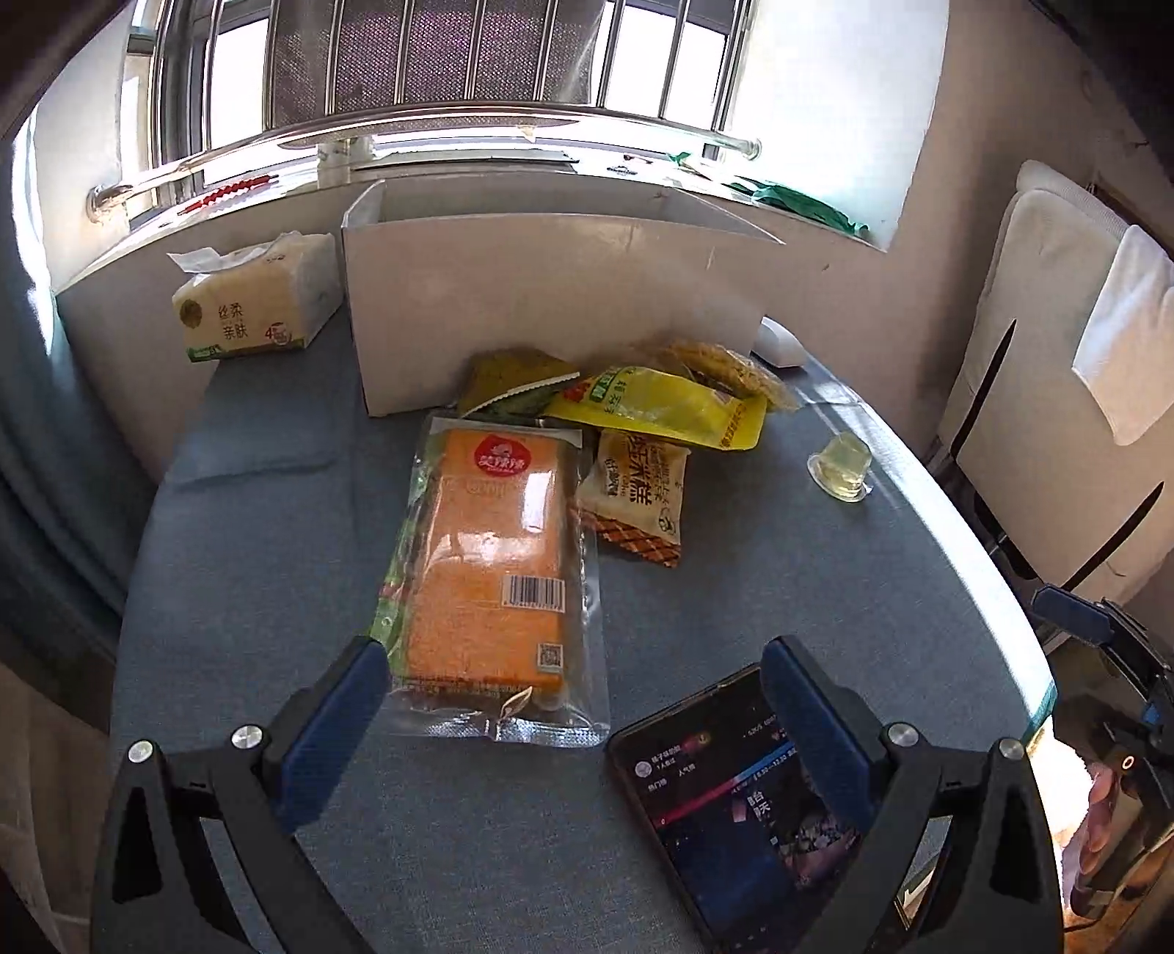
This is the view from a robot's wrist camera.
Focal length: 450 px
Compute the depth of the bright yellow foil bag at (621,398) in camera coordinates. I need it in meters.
Looks like 0.237 m.

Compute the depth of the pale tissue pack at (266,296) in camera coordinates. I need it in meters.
Looks like 0.256 m.

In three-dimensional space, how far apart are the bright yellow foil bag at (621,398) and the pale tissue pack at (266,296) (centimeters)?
Just about 28.3 cm.

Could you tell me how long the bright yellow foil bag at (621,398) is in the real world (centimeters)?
11.0 cm or so.

